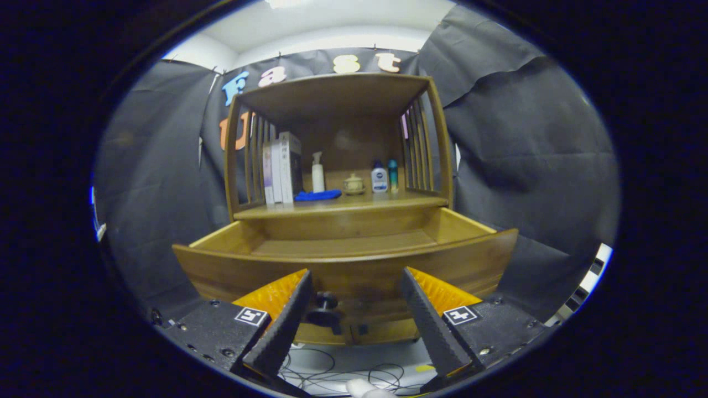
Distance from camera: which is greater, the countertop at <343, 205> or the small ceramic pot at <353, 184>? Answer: small ceramic pot
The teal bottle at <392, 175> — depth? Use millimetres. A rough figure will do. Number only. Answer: 704
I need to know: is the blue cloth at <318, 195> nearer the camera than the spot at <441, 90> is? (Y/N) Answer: Y.
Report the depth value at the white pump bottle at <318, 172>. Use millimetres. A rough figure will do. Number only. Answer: 655
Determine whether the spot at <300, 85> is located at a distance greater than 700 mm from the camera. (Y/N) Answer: N.
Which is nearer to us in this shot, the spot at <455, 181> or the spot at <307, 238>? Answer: spot at <307, 238>
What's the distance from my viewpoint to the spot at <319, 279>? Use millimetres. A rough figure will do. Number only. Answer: 143
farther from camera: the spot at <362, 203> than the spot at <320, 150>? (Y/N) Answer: N.
